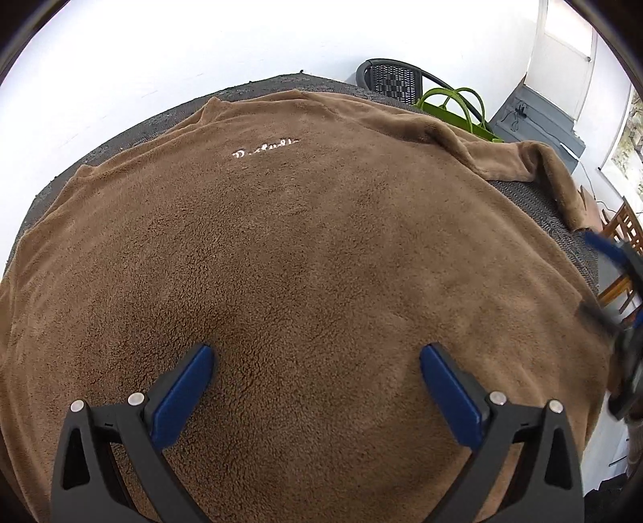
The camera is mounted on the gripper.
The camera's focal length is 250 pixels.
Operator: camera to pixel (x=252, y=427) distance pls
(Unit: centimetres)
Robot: 8.7 centimetres
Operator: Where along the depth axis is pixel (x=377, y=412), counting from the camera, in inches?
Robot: 3.6 inches
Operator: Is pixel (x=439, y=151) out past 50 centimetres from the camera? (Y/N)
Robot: N
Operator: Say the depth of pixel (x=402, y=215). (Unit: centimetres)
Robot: 16.3 centimetres
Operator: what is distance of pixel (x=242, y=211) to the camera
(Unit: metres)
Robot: 0.159 metres
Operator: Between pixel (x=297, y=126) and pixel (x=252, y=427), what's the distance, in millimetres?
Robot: 279 millimetres
